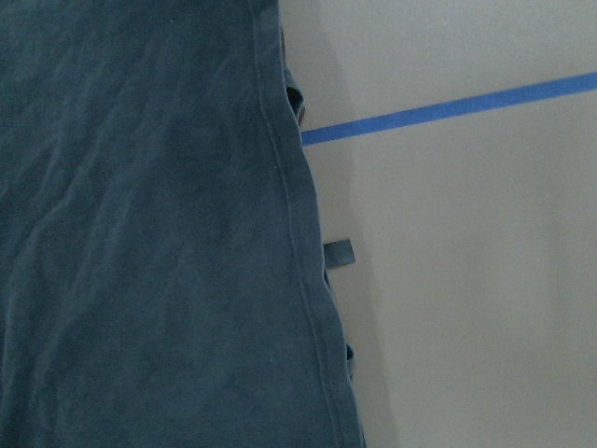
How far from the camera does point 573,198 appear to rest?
0.252 metres

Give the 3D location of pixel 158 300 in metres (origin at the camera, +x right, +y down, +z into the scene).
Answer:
(-0.107, 0.059, 0.327)

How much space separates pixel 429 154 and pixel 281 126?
9.8cm

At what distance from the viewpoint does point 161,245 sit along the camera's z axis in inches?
12.75

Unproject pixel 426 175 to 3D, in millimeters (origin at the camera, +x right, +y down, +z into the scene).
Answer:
(81, -30, 274)

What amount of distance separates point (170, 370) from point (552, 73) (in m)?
0.325

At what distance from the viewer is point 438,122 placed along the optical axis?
0.270 m

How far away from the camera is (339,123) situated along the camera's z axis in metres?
0.287

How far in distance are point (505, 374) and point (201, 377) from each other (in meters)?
0.208

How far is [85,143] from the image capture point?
0.338 m

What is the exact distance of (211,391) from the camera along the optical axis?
1.041 ft

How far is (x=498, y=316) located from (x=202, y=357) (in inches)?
8.08

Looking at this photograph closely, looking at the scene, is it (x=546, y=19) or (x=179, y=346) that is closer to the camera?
(x=546, y=19)

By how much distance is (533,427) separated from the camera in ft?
0.868

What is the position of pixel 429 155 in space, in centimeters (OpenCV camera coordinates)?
(8.2, -4.2, 27.3)

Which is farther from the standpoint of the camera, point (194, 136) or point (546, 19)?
point (194, 136)

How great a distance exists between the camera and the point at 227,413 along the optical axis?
1.033 feet

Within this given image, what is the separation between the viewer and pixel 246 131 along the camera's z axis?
0.299m

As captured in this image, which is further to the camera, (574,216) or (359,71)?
(359,71)

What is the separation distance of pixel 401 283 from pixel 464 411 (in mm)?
90

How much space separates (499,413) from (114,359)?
281 millimetres
